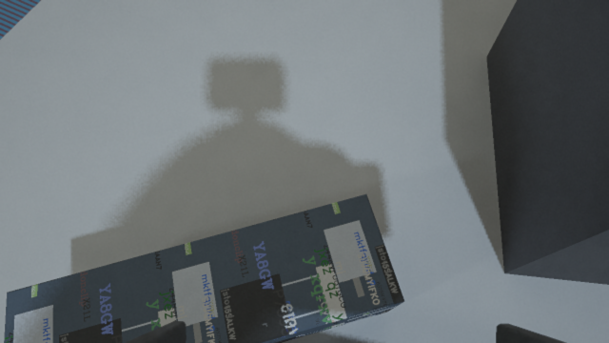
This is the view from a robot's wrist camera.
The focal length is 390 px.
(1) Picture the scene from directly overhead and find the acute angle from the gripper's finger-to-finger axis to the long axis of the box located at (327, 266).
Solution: 15 deg.
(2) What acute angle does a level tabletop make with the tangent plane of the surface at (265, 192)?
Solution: 0 deg.
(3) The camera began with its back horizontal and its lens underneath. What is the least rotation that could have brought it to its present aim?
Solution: 24 deg.
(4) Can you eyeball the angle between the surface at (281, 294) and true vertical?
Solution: 90 deg.
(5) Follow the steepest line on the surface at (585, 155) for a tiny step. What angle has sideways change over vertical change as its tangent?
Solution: 0 deg.
